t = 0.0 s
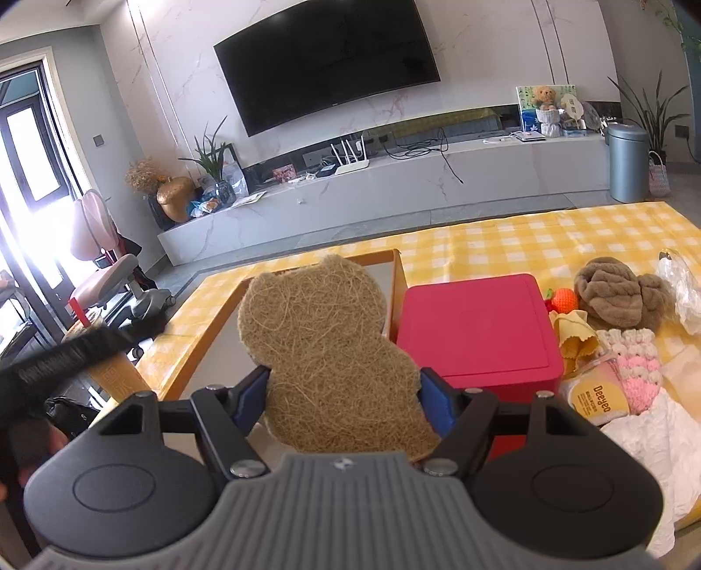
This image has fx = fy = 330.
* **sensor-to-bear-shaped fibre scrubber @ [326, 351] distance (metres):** 0.13
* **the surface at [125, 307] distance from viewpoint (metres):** 1.70
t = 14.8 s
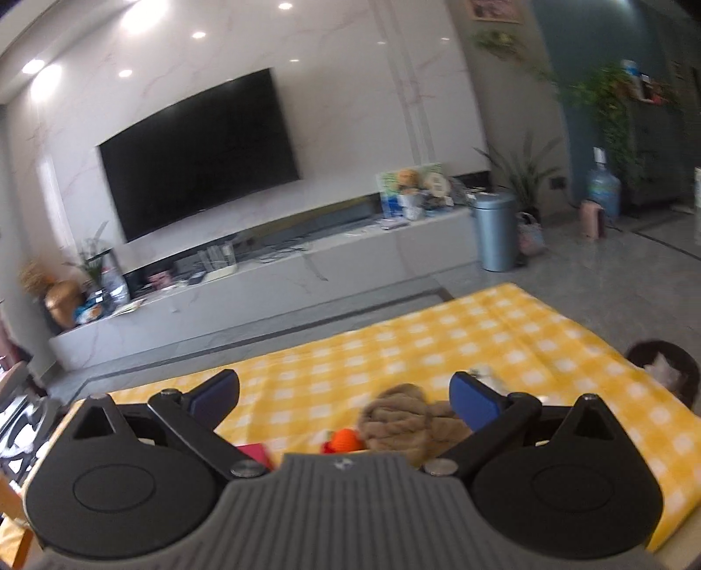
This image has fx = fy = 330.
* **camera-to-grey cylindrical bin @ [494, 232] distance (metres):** 1.46
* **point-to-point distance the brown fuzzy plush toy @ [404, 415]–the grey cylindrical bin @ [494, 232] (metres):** 1.38
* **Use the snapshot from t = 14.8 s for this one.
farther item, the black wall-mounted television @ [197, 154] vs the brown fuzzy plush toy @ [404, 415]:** black wall-mounted television
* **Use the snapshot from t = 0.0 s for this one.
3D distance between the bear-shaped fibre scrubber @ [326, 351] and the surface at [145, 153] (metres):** 2.62
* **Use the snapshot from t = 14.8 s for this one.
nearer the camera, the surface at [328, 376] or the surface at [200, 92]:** surface at [328, 376]
